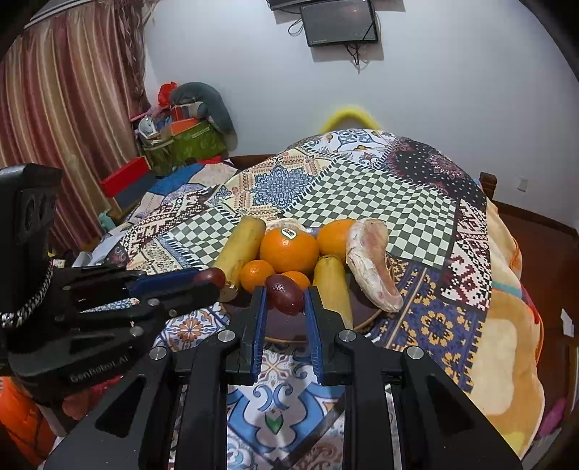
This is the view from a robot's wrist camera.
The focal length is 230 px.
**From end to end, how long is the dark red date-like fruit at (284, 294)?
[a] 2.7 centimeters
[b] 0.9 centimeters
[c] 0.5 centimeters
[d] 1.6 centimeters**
[a]

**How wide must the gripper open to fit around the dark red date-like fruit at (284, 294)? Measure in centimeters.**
1.7 centimeters

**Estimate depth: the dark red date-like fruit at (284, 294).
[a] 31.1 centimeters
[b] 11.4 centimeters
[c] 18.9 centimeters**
[b]

